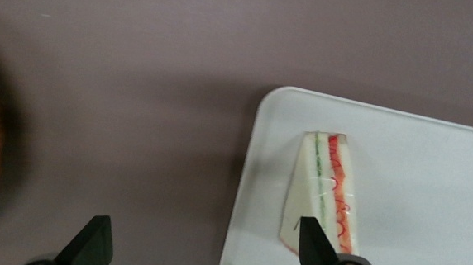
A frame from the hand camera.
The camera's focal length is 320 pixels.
> Approach-axis distance from fingertips to the tray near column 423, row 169, please. (in metres)
0.215 metres
> Please report the left/right offset of the tray from the gripper. (in metres)
0.244 metres to the right
